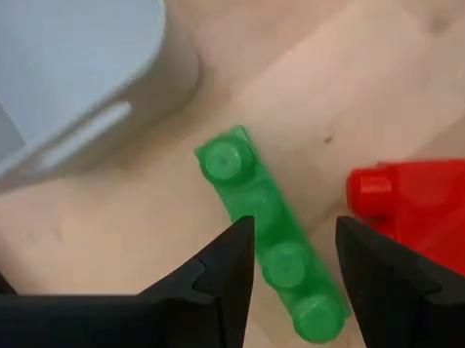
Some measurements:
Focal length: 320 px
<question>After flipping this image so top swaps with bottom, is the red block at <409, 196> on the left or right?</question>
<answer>Right</answer>
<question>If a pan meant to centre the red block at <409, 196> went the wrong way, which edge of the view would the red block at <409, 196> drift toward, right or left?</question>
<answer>Right</answer>
